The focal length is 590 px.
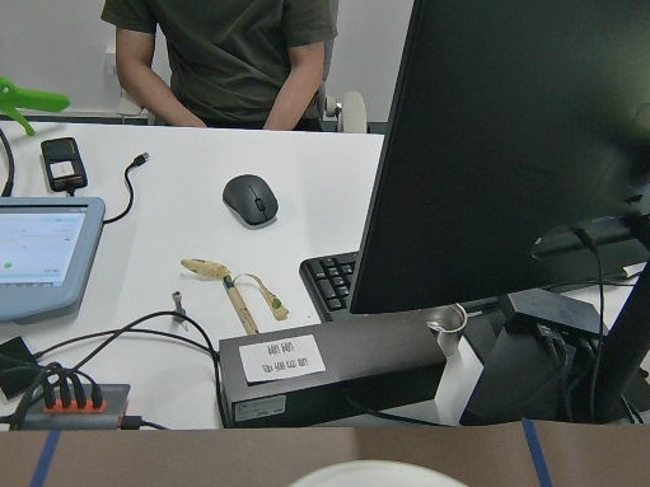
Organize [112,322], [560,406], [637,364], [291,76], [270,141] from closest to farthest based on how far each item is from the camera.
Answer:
[637,364] < [560,406] < [112,322] < [270,141] < [291,76]

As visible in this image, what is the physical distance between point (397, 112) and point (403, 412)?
35.6 centimetres

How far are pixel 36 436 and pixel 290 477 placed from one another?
8.17 inches

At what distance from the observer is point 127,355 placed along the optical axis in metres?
0.669

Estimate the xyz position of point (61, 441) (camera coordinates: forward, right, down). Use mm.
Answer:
(467, -211, 159)

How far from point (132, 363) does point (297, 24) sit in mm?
908

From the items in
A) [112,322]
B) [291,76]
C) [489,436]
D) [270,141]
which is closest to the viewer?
[489,436]

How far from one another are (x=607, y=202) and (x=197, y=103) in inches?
41.16

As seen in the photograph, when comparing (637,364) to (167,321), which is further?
(167,321)

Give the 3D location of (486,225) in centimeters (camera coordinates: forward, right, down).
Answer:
(51.8, 14.2, -1.6)

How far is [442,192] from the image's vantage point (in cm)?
47.4

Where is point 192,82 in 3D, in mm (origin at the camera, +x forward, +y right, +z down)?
(1376, -308, -376)

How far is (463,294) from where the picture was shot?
1.903ft

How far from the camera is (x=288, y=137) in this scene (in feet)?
3.497

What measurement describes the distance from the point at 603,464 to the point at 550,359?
180mm

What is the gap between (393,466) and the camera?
15.2cm

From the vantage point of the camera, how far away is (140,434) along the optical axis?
1.569 ft

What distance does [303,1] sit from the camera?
50.67 inches

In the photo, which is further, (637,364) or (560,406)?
(560,406)

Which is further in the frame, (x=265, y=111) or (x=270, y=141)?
(x=265, y=111)

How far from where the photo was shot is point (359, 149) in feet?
3.460

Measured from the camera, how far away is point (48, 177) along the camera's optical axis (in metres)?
0.889

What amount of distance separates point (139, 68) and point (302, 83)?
0.374 meters
